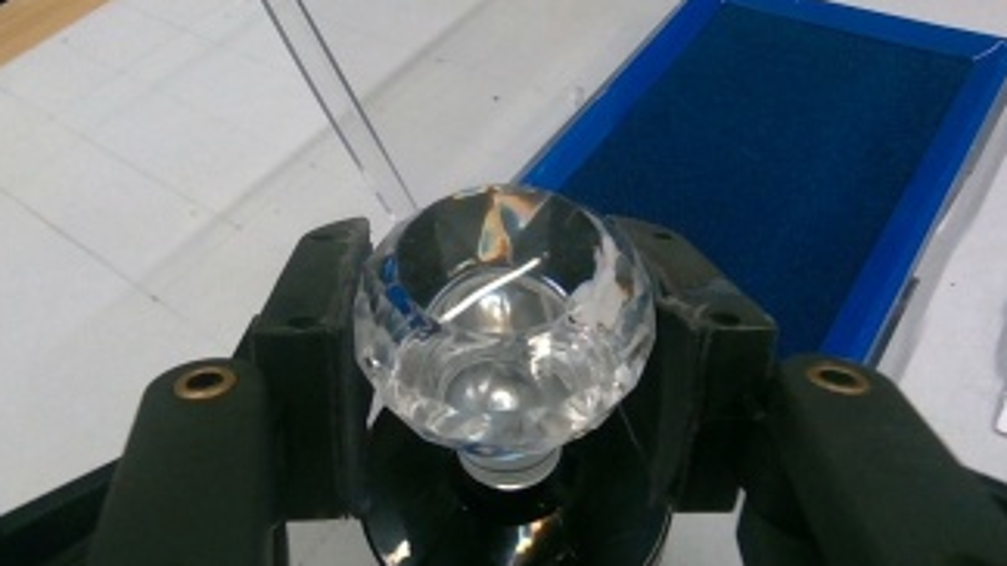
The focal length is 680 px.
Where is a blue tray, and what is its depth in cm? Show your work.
Pixel: (778, 132)
Opposite edges: (631, 63), (937, 216)
Apparent size = √((937 − 631)² + (216 − 63)²) = 342 px
True size ≈ 8.2 cm
Depth = focal length × true size ÷ apparent size = 680 × 8.2 ÷ 342 = 16.3 cm
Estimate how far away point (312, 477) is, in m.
0.085
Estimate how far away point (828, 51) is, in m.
0.181
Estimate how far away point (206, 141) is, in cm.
21.6
